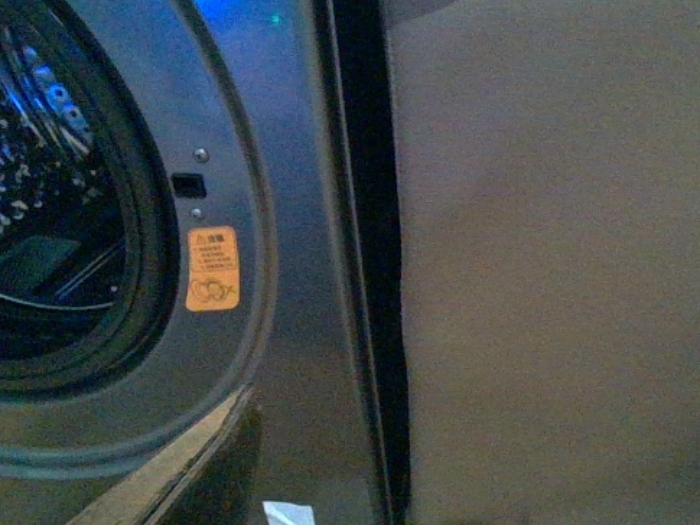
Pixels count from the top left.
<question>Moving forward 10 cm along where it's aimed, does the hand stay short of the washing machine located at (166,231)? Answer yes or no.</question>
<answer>Yes</answer>
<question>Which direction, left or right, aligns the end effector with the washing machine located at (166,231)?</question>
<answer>Left</answer>
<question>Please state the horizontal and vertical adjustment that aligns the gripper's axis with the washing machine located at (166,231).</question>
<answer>18.1 cm to the left, 9.4 cm down</answer>
